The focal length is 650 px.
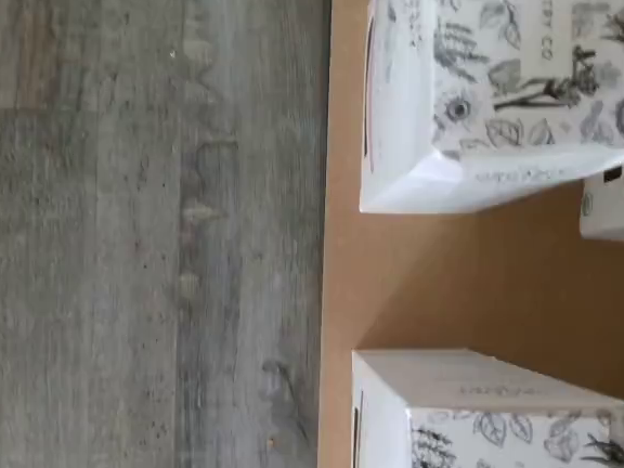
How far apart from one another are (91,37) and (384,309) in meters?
0.27

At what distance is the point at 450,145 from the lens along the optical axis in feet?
0.63

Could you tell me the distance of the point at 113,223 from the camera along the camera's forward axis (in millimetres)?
433

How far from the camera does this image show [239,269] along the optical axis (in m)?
0.44

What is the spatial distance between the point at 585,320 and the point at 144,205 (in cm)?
28.1

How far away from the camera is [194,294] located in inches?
17.07

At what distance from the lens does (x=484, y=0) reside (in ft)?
0.64

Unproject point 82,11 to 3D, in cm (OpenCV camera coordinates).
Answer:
(-15.3, -14.8, 44.2)

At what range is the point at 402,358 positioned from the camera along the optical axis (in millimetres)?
319

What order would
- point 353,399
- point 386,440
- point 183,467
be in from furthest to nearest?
point 183,467 → point 353,399 → point 386,440

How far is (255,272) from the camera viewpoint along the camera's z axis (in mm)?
438

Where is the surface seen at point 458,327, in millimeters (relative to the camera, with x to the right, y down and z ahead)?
(83, 53, 369)

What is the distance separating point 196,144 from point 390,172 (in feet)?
0.69

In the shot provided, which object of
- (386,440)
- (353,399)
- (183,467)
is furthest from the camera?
(183,467)

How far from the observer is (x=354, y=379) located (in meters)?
0.35

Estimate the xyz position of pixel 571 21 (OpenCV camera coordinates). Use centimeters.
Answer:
(7.5, -6.1, 19.1)

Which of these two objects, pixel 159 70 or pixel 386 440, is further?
pixel 159 70

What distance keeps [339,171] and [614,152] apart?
19.8 centimetres

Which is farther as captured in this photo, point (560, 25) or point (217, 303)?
point (217, 303)

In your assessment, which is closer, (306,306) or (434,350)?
(434,350)

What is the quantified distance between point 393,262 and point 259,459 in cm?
16.6

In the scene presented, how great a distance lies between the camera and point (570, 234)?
1.224 feet

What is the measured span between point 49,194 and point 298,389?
20.9 cm
